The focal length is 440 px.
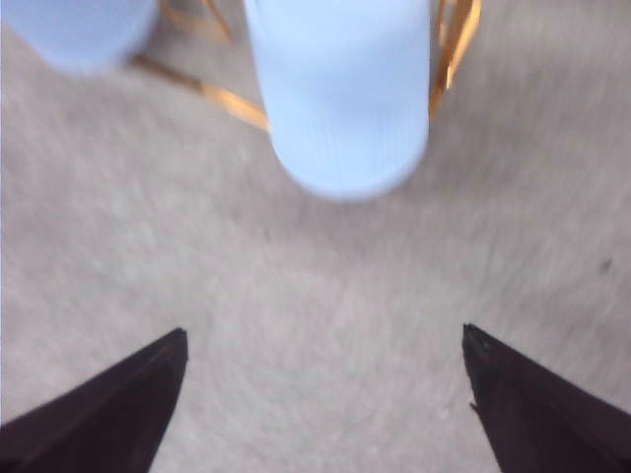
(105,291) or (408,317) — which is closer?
(408,317)

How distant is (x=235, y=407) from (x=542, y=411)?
8.33 inches

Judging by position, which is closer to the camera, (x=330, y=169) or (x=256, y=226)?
(x=330, y=169)

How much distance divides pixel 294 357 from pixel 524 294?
0.448 feet

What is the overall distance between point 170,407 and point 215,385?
0.163 metres

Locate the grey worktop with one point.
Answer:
(297, 297)

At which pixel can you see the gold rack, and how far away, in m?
(454,50), 0.267 m

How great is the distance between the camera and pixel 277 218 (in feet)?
0.898

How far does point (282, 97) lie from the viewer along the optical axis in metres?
0.172

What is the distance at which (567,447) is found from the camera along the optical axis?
0.079 metres

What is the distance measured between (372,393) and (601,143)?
195mm

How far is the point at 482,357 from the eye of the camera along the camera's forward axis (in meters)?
0.109

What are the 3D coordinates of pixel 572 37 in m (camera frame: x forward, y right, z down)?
(0.266, 0.148, -0.117)

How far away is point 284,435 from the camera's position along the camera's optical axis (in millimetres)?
258

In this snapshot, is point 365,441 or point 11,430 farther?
point 365,441

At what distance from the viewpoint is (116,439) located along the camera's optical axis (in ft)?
0.291

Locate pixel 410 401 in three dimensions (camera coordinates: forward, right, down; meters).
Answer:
(0.253, 0.049, 0.094)

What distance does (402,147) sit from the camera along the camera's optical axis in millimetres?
205

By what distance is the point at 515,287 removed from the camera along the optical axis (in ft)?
0.835
